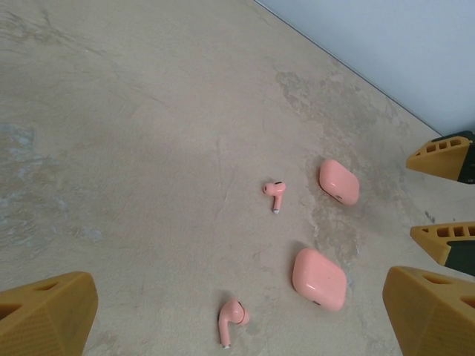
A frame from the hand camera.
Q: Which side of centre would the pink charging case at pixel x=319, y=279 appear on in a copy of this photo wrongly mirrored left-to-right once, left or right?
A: left
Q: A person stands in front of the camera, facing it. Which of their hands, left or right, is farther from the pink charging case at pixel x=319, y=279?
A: right
